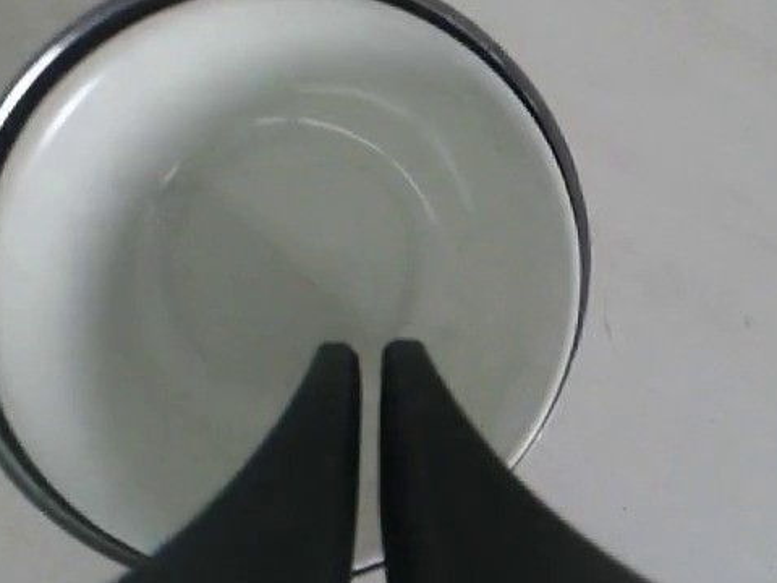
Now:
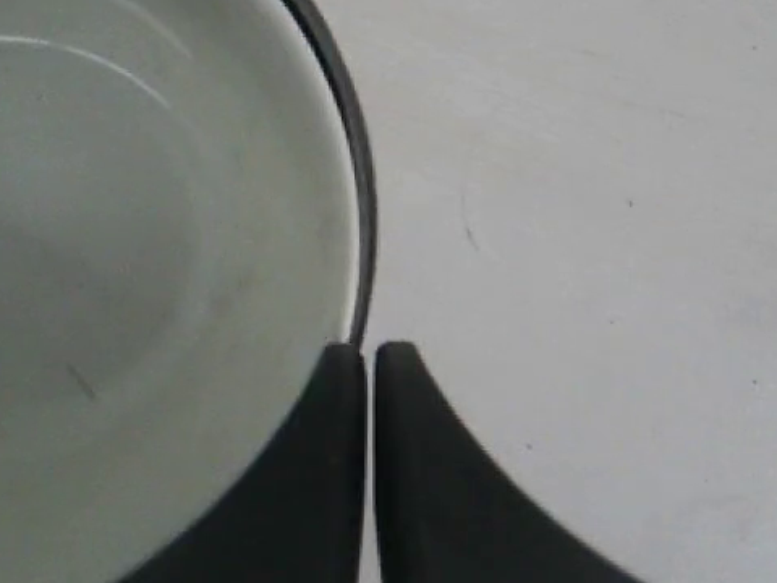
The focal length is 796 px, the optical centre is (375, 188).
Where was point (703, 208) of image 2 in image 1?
out of view
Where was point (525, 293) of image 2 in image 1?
[647, 387]
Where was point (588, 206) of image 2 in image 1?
[711, 322]
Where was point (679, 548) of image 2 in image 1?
out of view
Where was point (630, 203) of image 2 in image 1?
[747, 326]
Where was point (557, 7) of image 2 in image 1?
[709, 152]
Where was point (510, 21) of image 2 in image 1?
[668, 158]
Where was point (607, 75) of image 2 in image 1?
[744, 215]
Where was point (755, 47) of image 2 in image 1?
out of view
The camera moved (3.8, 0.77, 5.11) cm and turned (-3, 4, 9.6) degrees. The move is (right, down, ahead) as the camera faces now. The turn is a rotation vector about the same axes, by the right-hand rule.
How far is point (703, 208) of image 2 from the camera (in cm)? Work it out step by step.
In image 1: out of view, so can't triangulate
Depth ≈ 23.5 cm
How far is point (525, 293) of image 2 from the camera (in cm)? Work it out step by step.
In image 1: (647, 387)
Lens distortion: small
Without the rotation = (647, 387) rotated by (3, -4, -9.6) degrees = (609, 298)
Disparity in x = 609 − 525 = 84 px
Pixels from centre = 609 − 375 = 234 px
Depth = (focal length × move right − pixels from centre × move ahead) ÷ disparity = (796 × 3.8 − 234 × 5.11) ÷ 84 = (3024.8 − 1195.74) ÷ 84 = 1829.06 ÷ 84 = 21.8 cm
